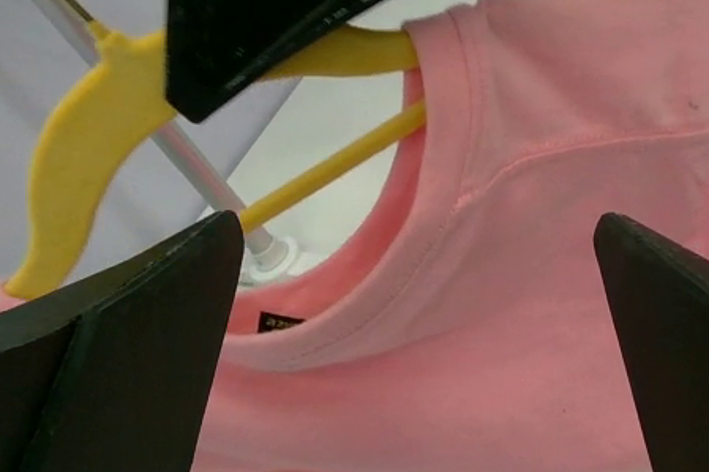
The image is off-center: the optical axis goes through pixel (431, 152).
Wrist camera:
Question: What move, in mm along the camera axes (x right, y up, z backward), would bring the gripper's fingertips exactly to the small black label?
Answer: [-54, -39, -64]

